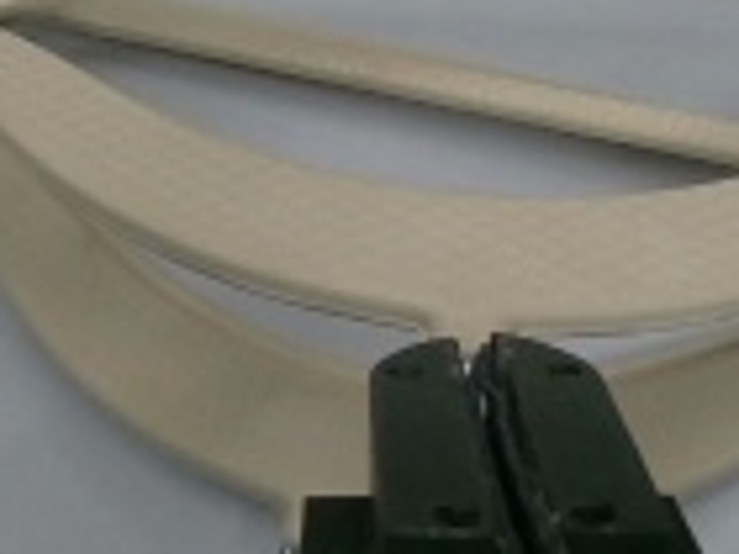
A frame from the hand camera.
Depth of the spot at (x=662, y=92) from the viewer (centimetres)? around 18.5 centimetres
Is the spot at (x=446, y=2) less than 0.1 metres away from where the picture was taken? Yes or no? no
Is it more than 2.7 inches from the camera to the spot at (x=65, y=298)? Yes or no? yes
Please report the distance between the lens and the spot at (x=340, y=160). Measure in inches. around 7.0 inches
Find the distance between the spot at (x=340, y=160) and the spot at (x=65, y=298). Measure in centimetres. around 4.7 centimetres
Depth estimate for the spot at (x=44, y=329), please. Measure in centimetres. around 15.9 centimetres
